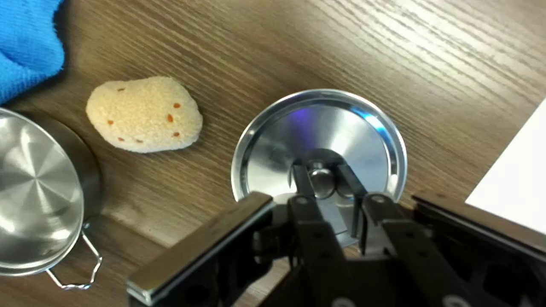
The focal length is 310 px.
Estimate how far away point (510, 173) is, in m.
0.202
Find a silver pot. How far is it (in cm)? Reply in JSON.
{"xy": [48, 164], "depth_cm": 19.7}
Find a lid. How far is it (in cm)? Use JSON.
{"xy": [323, 126], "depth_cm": 18.2}
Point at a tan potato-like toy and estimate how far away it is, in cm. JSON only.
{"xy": [145, 116], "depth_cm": 15.9}
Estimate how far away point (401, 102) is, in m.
0.192
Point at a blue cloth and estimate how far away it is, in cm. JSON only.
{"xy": [31, 47], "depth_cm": 18.2}
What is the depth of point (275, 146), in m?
0.186
